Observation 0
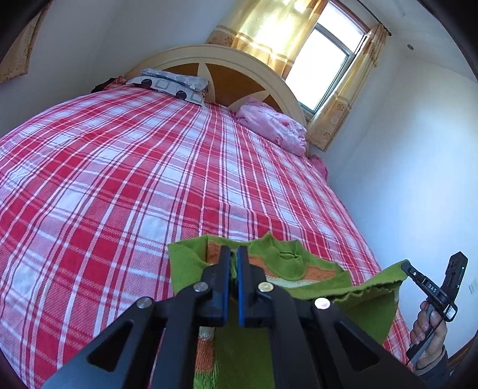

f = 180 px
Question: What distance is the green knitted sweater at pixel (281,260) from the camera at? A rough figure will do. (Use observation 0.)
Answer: 34 centimeters

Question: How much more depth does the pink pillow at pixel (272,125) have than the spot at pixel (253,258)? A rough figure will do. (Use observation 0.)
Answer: 86 centimeters

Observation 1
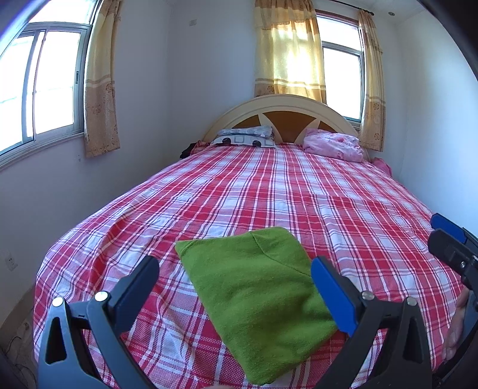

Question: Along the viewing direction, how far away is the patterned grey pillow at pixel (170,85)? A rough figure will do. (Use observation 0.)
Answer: 101 centimeters

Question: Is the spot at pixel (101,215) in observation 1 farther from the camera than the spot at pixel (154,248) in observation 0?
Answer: Yes

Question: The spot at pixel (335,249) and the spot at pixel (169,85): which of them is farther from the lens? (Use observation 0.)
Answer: The spot at pixel (169,85)

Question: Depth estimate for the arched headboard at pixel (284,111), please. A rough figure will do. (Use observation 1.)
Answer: 165 centimeters

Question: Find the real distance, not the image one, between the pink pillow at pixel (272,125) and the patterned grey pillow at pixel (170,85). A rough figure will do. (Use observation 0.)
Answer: 77 centimeters

